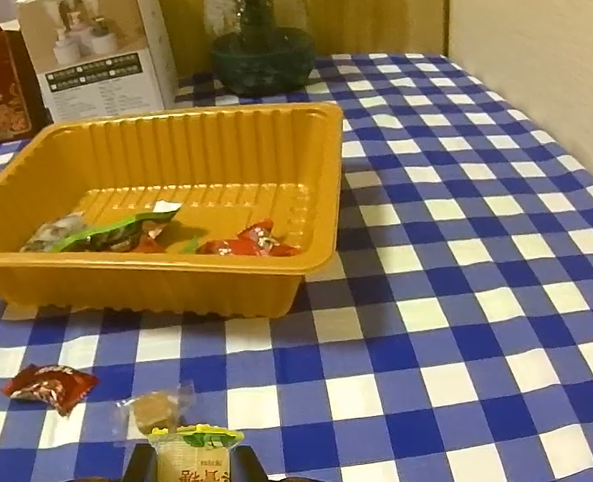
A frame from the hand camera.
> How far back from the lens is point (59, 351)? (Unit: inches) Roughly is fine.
13 inches
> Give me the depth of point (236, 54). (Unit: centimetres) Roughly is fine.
60 centimetres
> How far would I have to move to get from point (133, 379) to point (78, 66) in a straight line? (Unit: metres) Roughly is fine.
0.40 metres
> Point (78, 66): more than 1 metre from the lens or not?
no
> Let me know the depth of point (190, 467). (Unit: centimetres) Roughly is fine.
12 centimetres
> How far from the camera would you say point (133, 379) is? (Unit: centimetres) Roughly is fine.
30 centimetres
